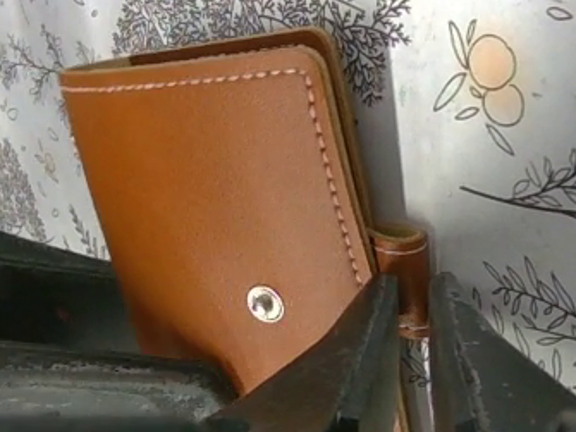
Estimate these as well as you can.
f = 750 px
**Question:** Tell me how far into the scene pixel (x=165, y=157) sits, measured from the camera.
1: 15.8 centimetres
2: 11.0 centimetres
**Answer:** 1

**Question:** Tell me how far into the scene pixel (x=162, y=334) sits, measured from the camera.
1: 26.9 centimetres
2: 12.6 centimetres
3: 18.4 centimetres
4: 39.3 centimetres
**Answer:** 3

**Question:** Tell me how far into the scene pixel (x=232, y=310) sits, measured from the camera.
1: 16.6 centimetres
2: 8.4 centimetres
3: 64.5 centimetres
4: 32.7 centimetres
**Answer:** 1

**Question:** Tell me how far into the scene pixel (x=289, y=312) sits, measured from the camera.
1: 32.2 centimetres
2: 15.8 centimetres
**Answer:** 2

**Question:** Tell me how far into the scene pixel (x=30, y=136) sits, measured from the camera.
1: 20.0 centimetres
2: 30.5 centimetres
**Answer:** 2

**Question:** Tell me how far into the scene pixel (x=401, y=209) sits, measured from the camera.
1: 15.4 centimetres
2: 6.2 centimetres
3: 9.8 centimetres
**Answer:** 1

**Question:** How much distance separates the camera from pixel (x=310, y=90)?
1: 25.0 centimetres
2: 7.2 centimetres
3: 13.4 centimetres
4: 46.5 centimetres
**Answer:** 3

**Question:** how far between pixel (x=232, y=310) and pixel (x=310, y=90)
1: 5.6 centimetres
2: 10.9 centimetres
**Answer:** 1

